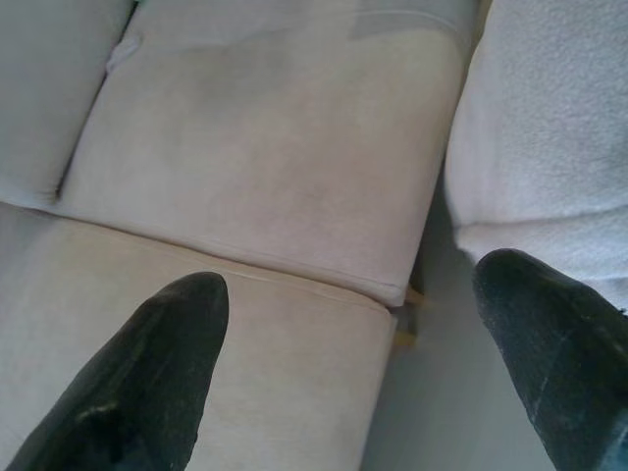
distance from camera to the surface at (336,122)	42.2 centimetres
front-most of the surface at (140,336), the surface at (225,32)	The surface at (140,336)
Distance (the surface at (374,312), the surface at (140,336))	33.6 centimetres
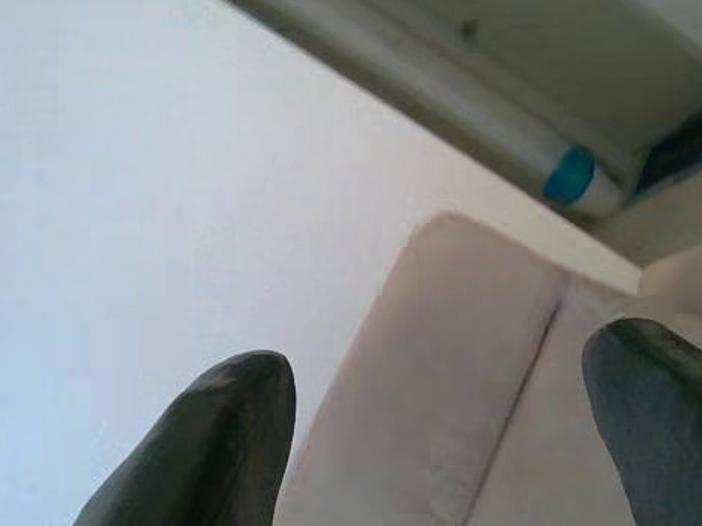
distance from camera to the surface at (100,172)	97.3 centimetres
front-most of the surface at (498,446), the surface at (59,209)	The surface at (498,446)
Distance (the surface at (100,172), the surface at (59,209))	8.3 centimetres
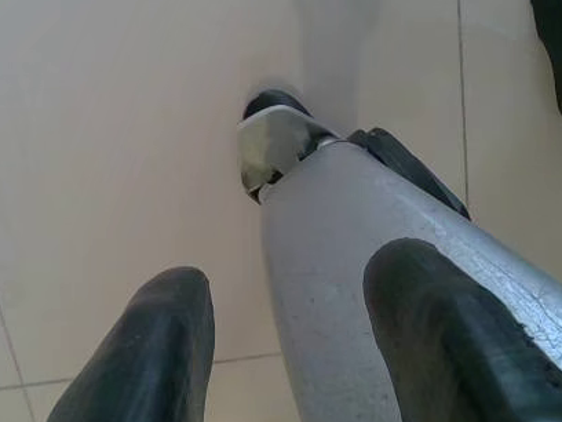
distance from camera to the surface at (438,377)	7.2 centimetres
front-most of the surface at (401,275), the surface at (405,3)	The surface at (401,275)
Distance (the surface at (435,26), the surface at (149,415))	63.8 centimetres
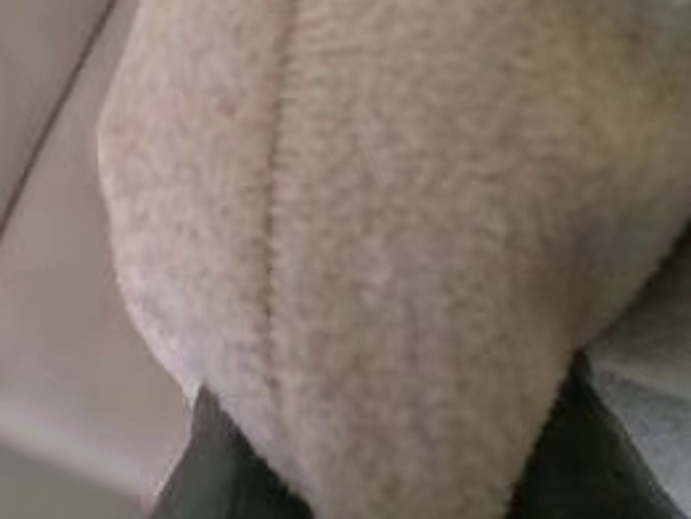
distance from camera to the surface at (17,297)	60.2 centimetres
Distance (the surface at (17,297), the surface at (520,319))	57.5 centimetres
